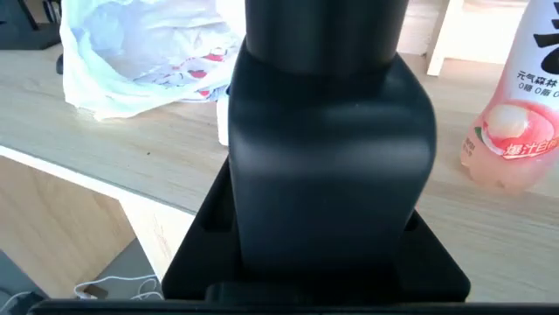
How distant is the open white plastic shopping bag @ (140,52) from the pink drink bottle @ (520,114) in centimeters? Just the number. 59.8
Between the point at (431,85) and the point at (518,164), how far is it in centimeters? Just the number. 25.3
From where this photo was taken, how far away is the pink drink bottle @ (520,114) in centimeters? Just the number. 21.2
